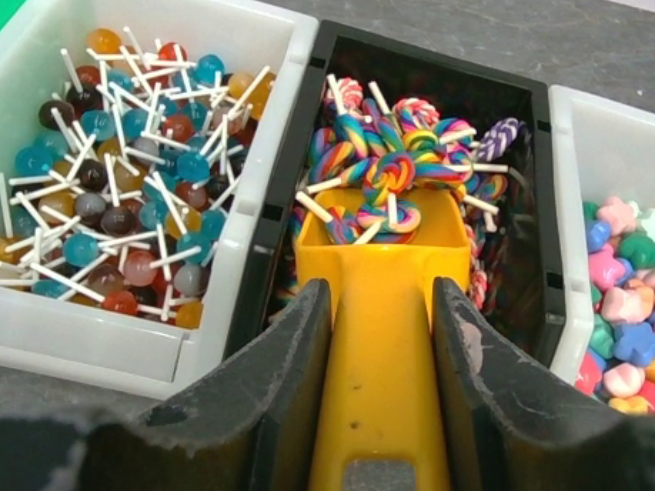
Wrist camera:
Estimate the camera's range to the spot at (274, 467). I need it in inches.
Looks like 2.9 in.
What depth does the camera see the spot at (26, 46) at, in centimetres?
26.4 cm or so.
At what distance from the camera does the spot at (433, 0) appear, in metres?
The camera is 0.466 m from the spot at (433, 0).
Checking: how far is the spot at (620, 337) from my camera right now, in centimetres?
Depth: 28.6 cm.
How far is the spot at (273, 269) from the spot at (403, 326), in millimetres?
Estimated: 101 mm.
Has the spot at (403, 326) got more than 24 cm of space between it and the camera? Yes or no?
No
